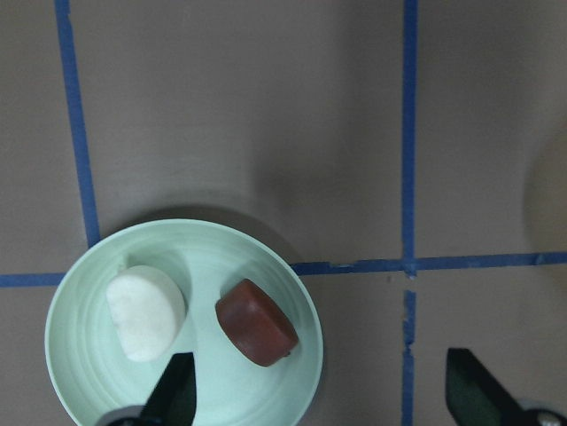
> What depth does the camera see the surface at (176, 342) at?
About 32.1 centimeters.
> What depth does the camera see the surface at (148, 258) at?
About 30.6 centimeters.
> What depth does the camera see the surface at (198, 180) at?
About 30.4 centimeters.
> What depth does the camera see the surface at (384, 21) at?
About 29.0 centimeters.
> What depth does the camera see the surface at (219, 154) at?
About 30.1 centimeters.
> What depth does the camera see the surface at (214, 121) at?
About 29.7 centimeters.
